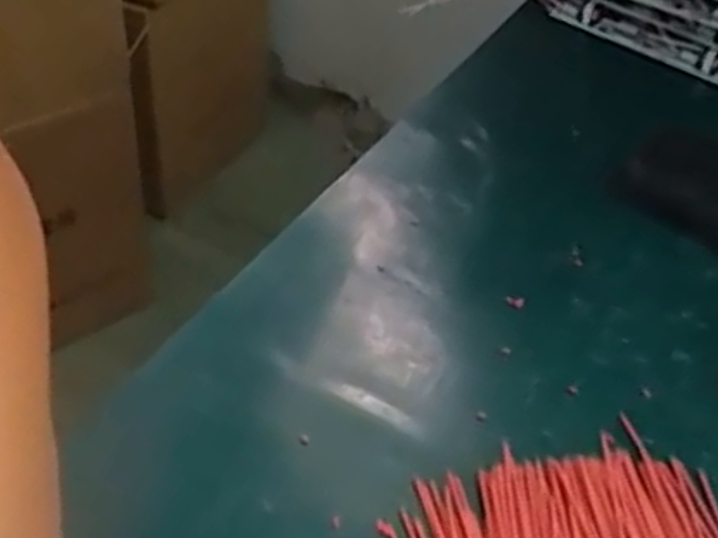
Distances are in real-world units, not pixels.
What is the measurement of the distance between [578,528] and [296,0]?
4.950 ft

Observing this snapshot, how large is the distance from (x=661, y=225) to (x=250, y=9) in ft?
3.548

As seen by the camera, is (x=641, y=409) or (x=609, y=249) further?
(x=609, y=249)

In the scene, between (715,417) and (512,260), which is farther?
(512,260)

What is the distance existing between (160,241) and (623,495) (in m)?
1.253

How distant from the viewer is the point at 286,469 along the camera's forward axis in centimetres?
33.0

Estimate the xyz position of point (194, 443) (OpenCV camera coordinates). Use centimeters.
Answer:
(-5.3, 5.7, 33.1)

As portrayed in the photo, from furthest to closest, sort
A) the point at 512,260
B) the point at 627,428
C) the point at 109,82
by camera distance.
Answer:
the point at 109,82 > the point at 512,260 > the point at 627,428

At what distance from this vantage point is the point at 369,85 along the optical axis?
1665 millimetres

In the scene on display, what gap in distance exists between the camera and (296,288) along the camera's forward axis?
0.401 m

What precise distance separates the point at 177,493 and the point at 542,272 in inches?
7.02

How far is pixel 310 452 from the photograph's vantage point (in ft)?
1.105

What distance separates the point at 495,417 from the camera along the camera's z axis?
0.356 metres

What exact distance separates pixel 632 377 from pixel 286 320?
0.130 m

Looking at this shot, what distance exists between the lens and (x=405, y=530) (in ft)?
1.038

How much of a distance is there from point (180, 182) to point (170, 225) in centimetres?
6.8

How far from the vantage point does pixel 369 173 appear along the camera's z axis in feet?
1.484

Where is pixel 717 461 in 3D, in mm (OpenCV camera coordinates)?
(123, 66, 351)

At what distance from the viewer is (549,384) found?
0.371 meters

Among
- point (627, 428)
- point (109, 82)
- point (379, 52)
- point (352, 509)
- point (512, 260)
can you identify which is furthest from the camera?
point (379, 52)

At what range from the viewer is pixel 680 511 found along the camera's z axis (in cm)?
32.9

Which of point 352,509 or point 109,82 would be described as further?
point 109,82

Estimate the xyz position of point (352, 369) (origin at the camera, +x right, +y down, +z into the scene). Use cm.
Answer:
(-0.3, 3.6, 36.9)
